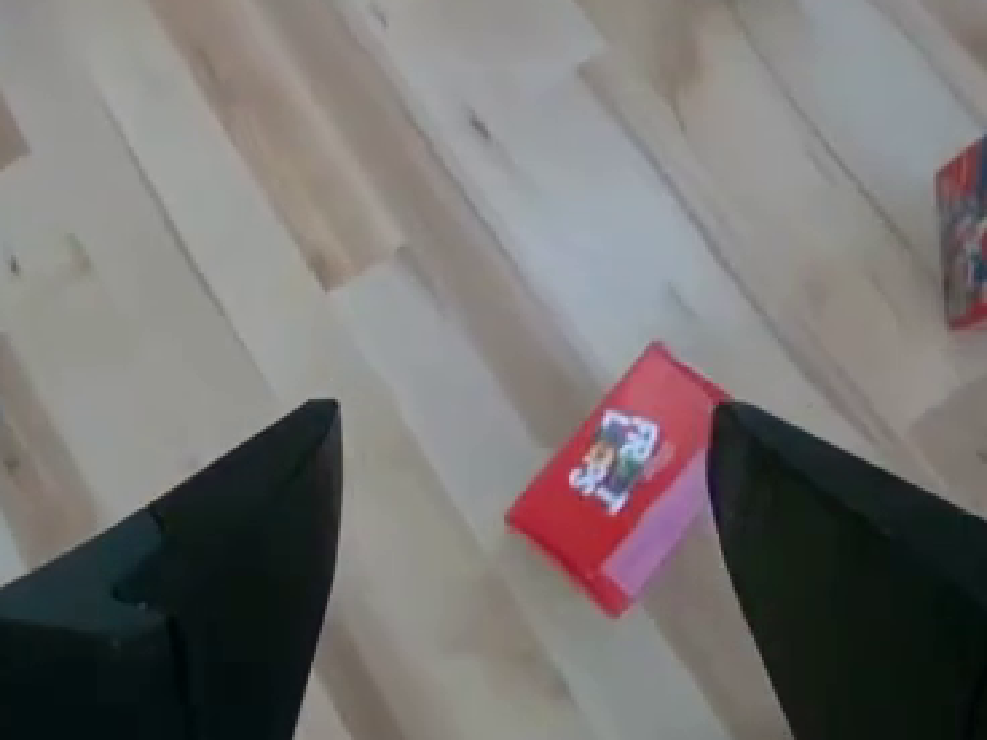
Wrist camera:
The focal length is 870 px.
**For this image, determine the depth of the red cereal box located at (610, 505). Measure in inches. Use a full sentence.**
The camera is separated from the red cereal box located at (610, 505) by 10 in.

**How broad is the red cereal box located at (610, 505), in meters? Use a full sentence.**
To grasp the red cereal box located at (610, 505), the gripper must open about 0.04 m.

